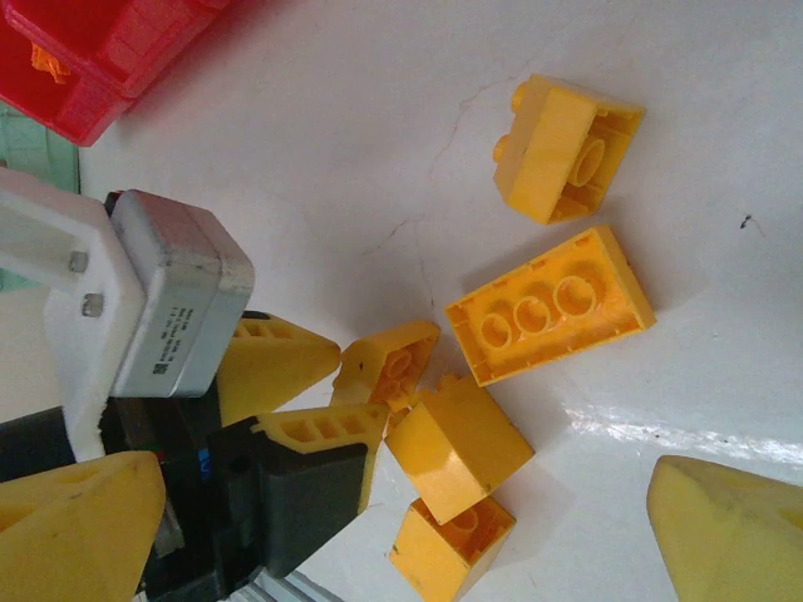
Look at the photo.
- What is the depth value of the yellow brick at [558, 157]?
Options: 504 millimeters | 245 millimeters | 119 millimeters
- 119 millimeters
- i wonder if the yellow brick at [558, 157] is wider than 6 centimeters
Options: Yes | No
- No
